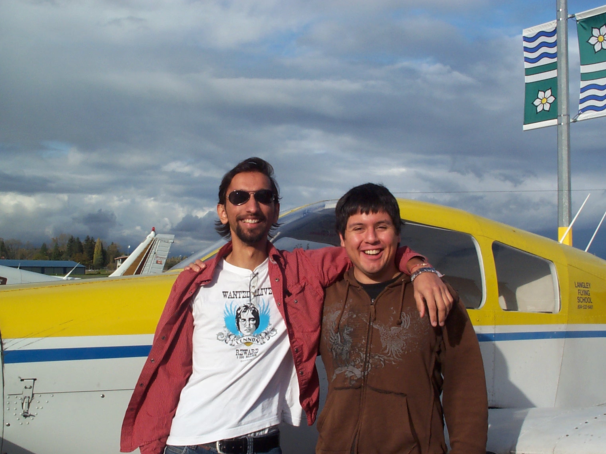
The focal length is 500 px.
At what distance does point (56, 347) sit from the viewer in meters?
2.44

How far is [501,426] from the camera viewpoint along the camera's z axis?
120 inches

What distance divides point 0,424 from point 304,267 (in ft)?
5.21

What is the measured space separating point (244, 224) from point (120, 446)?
1.09 meters

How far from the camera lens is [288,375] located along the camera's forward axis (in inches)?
85.2

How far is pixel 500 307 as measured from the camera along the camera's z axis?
3383 millimetres

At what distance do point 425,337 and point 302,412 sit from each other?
27.9 inches

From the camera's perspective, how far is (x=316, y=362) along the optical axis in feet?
9.10

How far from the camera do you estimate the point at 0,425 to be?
2346 mm

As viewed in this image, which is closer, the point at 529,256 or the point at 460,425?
the point at 460,425

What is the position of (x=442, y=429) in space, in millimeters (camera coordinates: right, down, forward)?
(528, 767, 1892)

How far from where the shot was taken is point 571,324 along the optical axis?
12.0 feet

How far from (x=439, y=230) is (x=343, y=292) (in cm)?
159

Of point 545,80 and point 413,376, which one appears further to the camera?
point 545,80

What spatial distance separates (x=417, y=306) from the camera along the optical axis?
73.7 inches

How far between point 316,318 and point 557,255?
102 inches

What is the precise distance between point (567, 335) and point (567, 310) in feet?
0.61

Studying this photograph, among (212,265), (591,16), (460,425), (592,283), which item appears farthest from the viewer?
(591,16)

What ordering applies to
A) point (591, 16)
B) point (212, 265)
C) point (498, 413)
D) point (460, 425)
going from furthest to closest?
1. point (591, 16)
2. point (498, 413)
3. point (212, 265)
4. point (460, 425)

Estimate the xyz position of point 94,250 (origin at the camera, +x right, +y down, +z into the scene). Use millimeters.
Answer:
(-25842, 2937, 62973)

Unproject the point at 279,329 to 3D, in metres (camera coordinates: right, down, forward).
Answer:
(-0.10, 0.43, 2.09)

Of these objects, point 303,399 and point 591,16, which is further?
point 591,16

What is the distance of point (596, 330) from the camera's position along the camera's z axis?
12.5 ft
